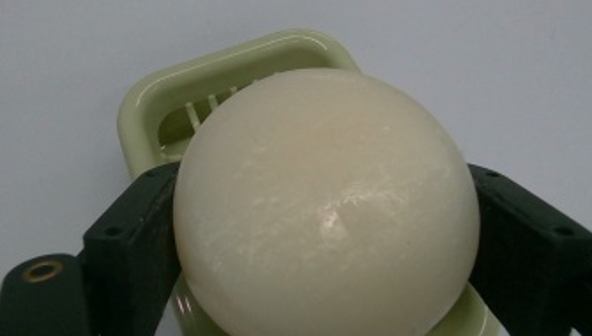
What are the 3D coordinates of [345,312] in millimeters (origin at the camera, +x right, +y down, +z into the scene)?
(8, 25, 67)

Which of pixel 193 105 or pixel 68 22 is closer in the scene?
pixel 193 105

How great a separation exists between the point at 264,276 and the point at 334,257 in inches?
0.51

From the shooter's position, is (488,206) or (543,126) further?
(543,126)

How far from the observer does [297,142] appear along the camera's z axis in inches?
2.98

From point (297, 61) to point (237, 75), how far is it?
2.4cm

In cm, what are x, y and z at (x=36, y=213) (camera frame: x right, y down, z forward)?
(-9.9, 1.7, 14.0)

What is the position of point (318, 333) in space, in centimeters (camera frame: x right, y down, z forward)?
(0.4, 2.9, 6.7)

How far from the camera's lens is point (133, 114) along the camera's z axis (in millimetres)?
125

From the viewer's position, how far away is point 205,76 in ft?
0.45

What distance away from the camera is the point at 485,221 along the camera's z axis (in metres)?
0.09

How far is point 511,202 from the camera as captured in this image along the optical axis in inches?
3.15

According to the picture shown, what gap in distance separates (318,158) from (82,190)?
114mm

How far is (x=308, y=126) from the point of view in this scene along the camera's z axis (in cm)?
7.7

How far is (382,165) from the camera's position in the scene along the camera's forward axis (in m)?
0.07

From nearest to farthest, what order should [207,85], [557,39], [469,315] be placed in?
[469,315] < [207,85] < [557,39]

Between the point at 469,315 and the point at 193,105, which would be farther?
the point at 193,105

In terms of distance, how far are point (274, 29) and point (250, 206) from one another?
134mm

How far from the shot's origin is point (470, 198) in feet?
0.26

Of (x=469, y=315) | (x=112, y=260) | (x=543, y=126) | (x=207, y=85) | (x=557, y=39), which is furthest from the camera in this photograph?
(x=557, y=39)

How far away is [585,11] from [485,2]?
0.05 meters

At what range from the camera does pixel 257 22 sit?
185 millimetres
